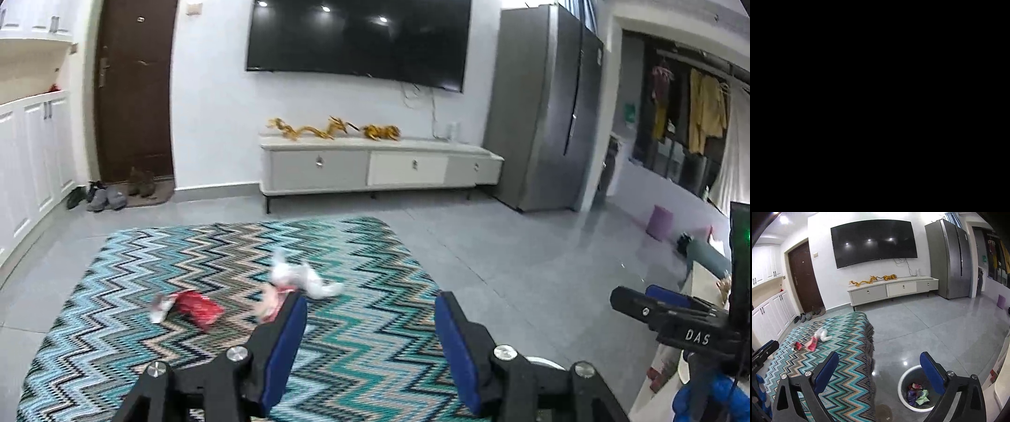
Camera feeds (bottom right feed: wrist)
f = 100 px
measured distance the red wrapper seen at x=798, y=345 to the spot at x=886, y=340 (inches): 32.7
measured distance the pink wrapper seen at x=812, y=343 to the round white-rimmed bin seen at x=907, y=373 (inches): 18.1
measured distance the spot at x=856, y=259 to the spot at x=834, y=249 (inches): 17.7
measured distance the spot at x=948, y=343 to the spot at x=910, y=270 (inches): 64.0
